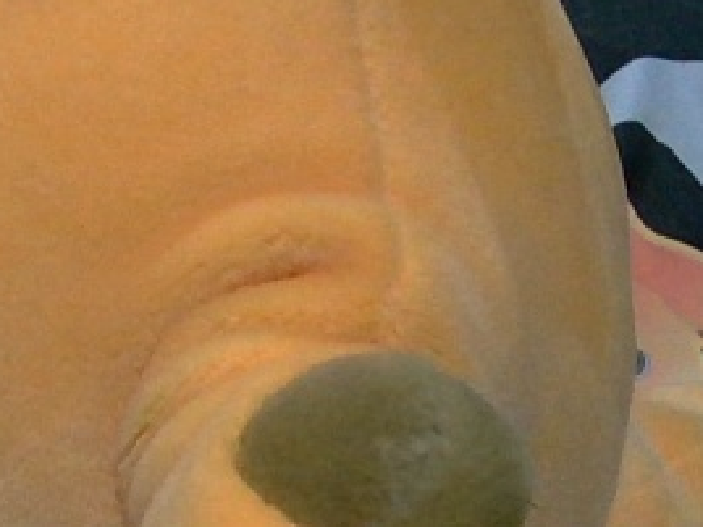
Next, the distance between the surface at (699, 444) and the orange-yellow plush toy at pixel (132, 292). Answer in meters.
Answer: About 0.095 m
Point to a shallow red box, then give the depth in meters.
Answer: I can't see the shallow red box here.
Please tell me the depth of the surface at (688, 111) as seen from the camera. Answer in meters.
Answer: About 0.254 m
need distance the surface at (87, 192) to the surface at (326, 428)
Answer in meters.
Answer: About 0.041 m
